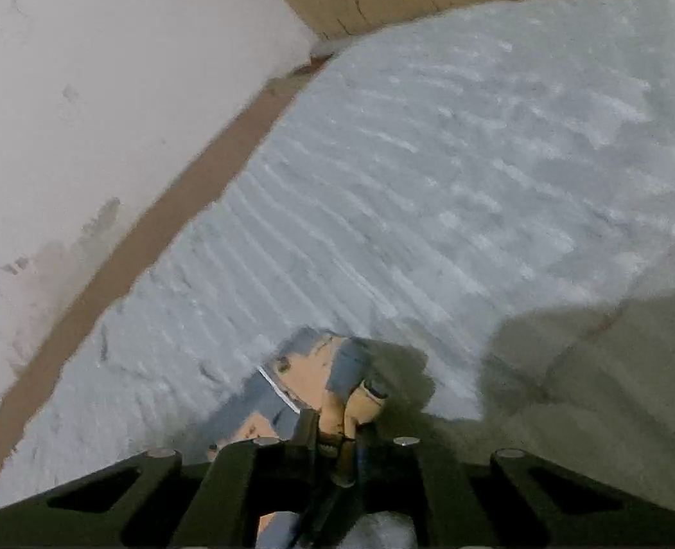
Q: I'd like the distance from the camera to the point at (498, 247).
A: Looks like 194 mm.
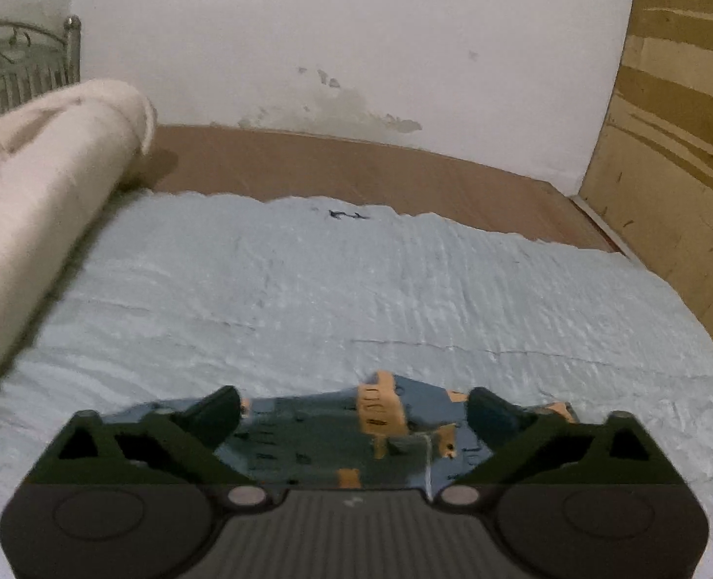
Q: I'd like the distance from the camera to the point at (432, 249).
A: Looks like 564 mm.
